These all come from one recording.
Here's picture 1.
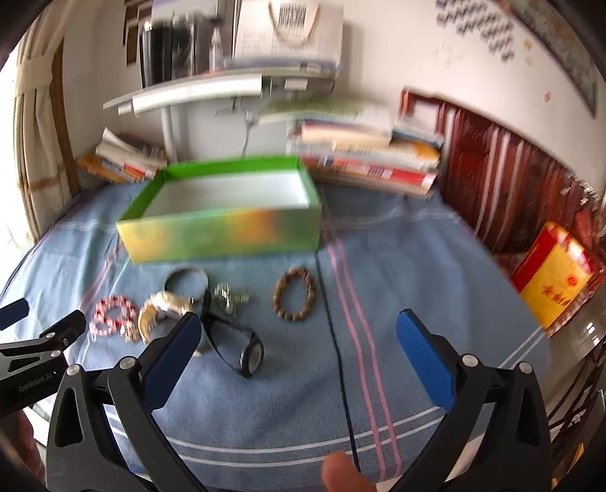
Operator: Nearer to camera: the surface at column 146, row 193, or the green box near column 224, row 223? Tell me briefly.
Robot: Pretty sure it's the green box near column 224, row 223.
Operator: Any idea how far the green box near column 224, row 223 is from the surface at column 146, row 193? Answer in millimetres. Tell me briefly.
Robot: Somewhere around 190 mm.
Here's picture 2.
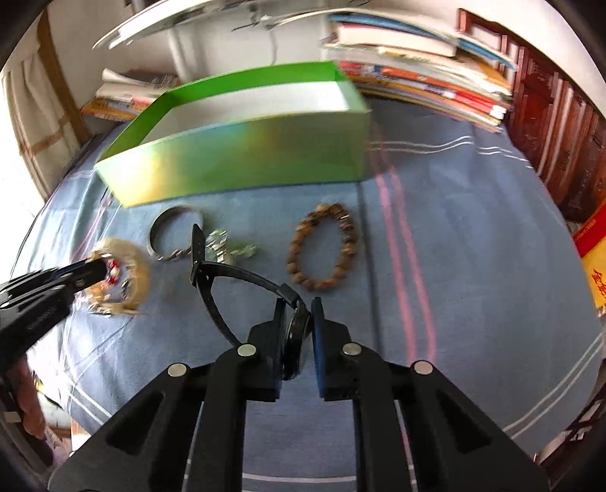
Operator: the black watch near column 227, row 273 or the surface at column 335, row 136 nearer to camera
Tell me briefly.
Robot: The black watch near column 227, row 273 is closer.
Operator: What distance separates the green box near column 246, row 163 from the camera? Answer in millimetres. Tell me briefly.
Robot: About 189 mm from the camera.
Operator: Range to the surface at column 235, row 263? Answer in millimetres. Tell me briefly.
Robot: That's 172 mm.
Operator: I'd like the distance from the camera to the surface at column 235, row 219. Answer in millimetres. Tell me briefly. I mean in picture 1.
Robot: It's 267 mm away.
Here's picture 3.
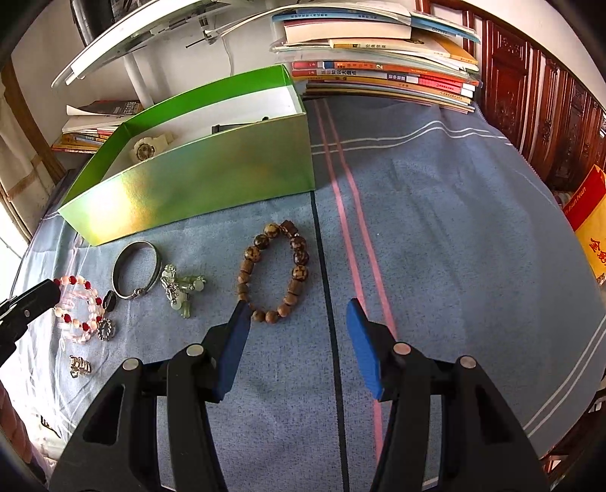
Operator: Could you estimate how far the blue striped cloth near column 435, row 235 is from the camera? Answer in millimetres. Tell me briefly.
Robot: That's 157 mm.
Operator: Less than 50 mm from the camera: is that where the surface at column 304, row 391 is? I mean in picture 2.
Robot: no
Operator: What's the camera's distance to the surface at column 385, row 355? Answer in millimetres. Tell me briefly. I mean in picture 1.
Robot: That's 202 mm.
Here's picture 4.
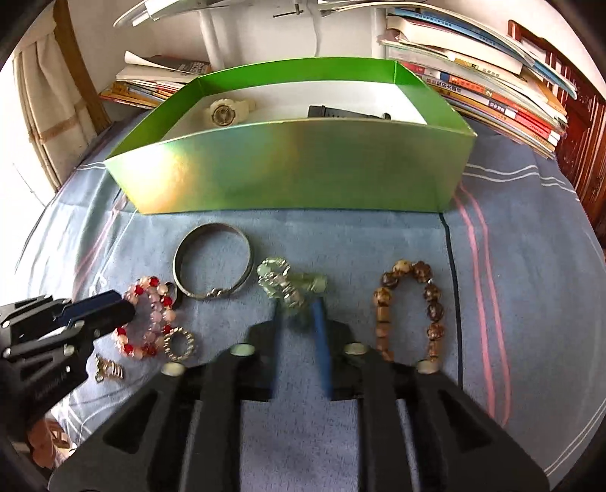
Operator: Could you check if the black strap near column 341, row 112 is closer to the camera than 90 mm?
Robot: no
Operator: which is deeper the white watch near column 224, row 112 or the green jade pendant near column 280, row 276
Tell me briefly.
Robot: The more distant is the white watch.
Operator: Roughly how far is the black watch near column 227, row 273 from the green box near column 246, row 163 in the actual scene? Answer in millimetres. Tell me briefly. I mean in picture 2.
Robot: Straight line: 106 mm.
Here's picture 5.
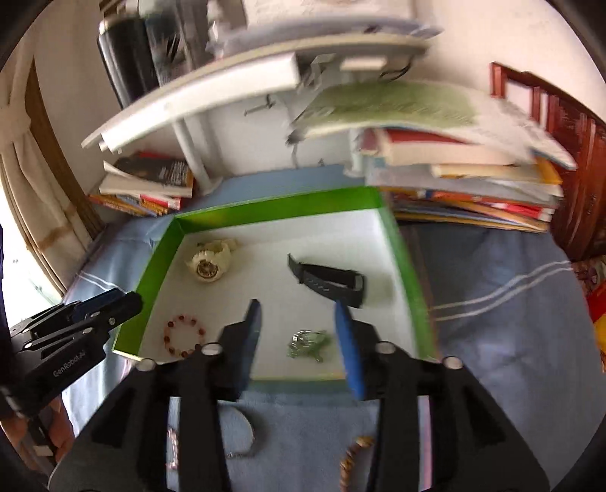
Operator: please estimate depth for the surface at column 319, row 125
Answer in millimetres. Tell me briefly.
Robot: That's 210 mm.
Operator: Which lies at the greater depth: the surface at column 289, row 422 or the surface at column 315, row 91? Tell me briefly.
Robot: My answer is the surface at column 315, row 91.
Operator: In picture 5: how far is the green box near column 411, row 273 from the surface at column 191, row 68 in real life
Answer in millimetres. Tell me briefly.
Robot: roughly 384 mm
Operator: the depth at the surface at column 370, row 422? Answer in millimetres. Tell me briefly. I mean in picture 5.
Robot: Roughly 150 mm from the viewpoint.
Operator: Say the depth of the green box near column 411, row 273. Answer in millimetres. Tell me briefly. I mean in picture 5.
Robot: Roughly 167 mm.
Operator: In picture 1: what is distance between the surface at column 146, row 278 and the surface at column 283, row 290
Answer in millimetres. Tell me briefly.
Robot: 191 mm or so.
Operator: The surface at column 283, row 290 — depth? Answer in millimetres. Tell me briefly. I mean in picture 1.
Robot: The depth is 269 mm.
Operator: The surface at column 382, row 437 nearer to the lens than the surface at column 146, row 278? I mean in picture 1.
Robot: yes
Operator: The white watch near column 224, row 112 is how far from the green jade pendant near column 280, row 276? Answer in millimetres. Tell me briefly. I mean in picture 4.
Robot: Best guess: 229 mm.
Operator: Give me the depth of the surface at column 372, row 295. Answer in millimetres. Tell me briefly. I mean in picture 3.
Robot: Depth: 141 mm.
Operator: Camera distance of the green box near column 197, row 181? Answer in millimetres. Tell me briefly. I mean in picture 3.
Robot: Close to 168 mm.
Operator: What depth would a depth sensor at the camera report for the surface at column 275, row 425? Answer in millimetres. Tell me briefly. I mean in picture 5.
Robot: Its depth is about 162 mm.
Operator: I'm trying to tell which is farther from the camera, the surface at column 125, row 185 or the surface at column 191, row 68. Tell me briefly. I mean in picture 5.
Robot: It's the surface at column 125, row 185.
